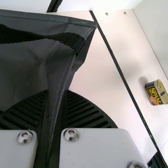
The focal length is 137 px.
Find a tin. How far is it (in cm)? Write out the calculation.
Position in the image: (156, 92)
Endpoints: (151, 82), (161, 104)
Size in pixels = sqrt((161 - 151)**2 + (104 - 82)**2) = 24 px
True size ~ 9.5 cm
Depth = focal length * true size / size in pixels = 137 * 9.5 / 24 = 54.2 cm
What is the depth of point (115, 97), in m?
0.485
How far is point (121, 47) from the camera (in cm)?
58.1
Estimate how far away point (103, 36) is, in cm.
55.0
